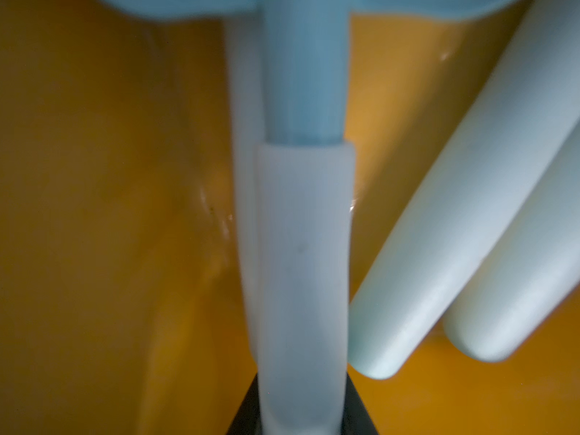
<question>I'd like the distance from the camera to the spot at (x=550, y=273). Tell me briefly.</question>
<answer>6.9 centimetres.</answer>
<question>distance from camera to the spot at (x=483, y=290)? Answer in a sentence.</question>
<answer>It's roughly 8.1 centimetres from the lens.</answer>
<question>Depth estimate for the spot at (x=458, y=141), please. Tell me briefly.</question>
<answer>6.3 centimetres or so.</answer>
<question>Say the depth of the spot at (x=478, y=290). Tell me briefly.</question>
<answer>Roughly 8.2 centimetres from the viewpoint.</answer>
<question>the spot at (x=487, y=307) further from lens than the spot at (x=570, y=180)
Reply YES or NO.</question>
<answer>YES</answer>
<question>Determine whether the spot at (x=401, y=362) is located at a distance greater than 6.9 centimetres from the camera. Reply YES or NO.</question>
<answer>YES</answer>
